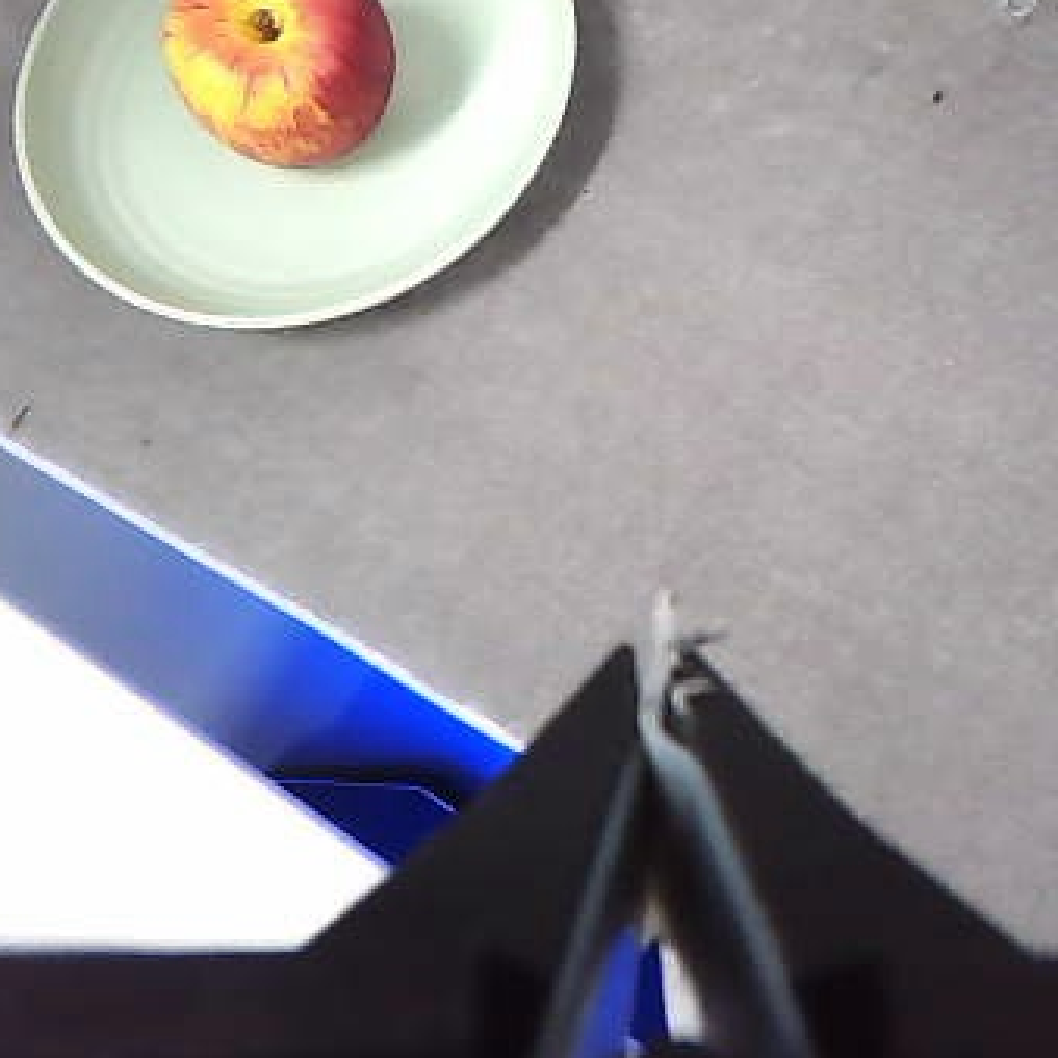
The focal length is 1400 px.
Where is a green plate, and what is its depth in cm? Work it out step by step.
Position in the image: (432, 73)
Endpoints: (17, 82), (572, 82)
Size in pixels = 572 - 17 = 555 px
True size ≈ 19.5 cm
Distance from the camera = focal length × true size / size in pixels = 1400 × 19.5 / 555 = 49.2 cm
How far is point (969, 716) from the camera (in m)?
0.41
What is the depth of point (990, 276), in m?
0.45
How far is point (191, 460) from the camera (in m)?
0.46
